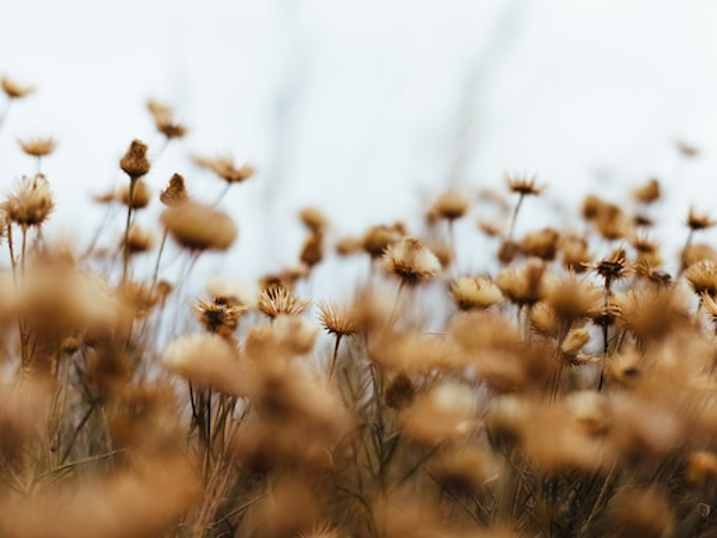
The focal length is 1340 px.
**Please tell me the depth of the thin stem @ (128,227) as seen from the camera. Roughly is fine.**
20 inches

